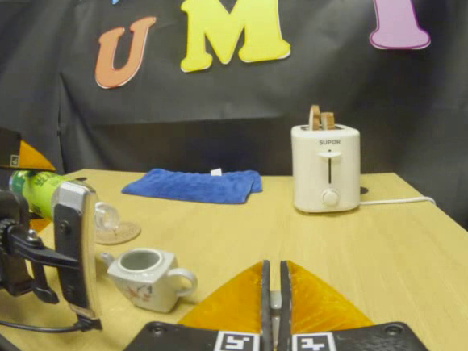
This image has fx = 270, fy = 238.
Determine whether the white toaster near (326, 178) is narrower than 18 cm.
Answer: Yes.
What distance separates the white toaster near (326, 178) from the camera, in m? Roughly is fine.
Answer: 0.46
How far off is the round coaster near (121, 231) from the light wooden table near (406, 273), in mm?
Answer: 440
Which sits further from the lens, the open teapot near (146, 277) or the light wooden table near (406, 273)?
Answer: light wooden table
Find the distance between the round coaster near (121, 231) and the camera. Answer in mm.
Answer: 393
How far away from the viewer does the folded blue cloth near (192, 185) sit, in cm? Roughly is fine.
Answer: 64
